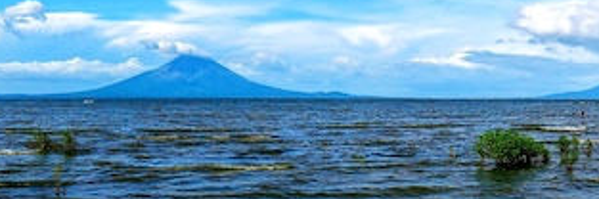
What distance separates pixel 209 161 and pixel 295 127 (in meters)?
38.2

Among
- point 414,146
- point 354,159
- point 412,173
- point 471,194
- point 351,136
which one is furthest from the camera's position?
point 351,136

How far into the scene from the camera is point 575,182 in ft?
97.3

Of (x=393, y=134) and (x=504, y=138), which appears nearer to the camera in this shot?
(x=504, y=138)

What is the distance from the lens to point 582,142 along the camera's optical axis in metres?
50.5

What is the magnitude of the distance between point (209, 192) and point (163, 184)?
10.1ft

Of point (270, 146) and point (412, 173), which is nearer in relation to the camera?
point (412, 173)

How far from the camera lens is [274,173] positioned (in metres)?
34.1

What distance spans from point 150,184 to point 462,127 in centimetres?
5182

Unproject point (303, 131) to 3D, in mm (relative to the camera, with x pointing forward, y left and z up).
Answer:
(70662, -416, -2916)

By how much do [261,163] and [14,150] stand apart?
56.1 feet

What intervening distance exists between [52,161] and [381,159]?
54.7ft

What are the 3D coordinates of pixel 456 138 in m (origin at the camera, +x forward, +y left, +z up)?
(57.44, -12.01, -3.02)

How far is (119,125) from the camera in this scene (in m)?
82.3

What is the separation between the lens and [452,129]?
240 feet

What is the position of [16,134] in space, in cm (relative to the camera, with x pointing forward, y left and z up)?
(6327, 2240, -279)

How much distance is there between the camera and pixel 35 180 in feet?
103

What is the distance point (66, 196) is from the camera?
27198 millimetres

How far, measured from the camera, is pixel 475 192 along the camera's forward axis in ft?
89.2

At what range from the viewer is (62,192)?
28117 mm

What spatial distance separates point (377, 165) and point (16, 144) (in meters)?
26.9

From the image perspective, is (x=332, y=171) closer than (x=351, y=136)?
Yes

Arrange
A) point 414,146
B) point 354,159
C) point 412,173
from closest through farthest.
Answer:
point 412,173
point 354,159
point 414,146
